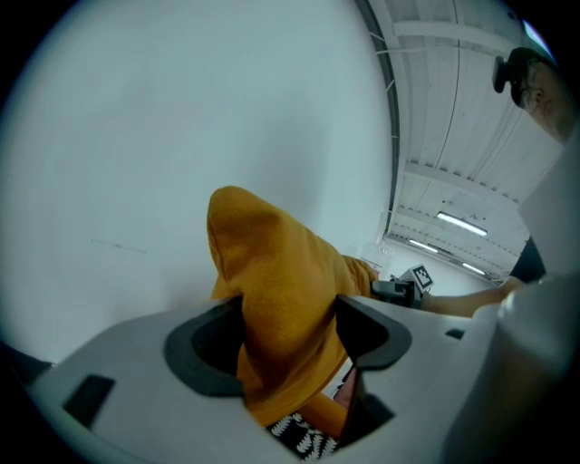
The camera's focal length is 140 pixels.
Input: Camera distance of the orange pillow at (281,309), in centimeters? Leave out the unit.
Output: 6.5
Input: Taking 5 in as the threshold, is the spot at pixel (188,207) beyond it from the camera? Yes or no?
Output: yes
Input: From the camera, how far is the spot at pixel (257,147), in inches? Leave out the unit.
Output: 9.6
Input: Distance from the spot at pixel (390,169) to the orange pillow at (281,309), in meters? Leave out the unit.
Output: 2.337
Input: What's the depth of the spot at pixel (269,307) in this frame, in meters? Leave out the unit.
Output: 0.065
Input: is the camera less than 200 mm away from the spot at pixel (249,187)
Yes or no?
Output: no
